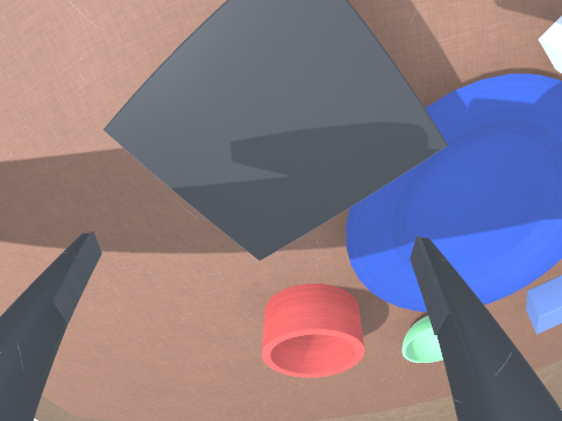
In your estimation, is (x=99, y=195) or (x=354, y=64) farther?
(x=99, y=195)

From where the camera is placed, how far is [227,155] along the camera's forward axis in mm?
164

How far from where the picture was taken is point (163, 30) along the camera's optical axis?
0.19 m

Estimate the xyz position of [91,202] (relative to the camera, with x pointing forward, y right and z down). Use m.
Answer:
(0.271, -0.151, -0.005)

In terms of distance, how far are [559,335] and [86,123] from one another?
61.2 cm

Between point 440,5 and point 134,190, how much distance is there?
24.0 cm

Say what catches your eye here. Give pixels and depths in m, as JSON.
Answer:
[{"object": "plate", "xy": [488, 191], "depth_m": 0.250}, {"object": "box", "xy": [277, 111], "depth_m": 0.150}, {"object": "bowl", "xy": [422, 343], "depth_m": 0.376}]

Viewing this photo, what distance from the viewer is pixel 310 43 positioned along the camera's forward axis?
0.432 feet

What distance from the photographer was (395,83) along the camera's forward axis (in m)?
0.14

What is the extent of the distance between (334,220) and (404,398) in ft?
1.28

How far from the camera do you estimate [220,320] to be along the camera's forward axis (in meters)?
0.36

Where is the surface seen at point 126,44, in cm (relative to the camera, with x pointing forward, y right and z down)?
(19.3, -9.3, -9.8)

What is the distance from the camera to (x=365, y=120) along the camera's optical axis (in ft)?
0.50

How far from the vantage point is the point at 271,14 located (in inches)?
4.91

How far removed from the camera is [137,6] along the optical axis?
7.03 inches

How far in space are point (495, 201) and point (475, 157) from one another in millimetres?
50

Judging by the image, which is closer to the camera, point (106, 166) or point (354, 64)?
point (354, 64)
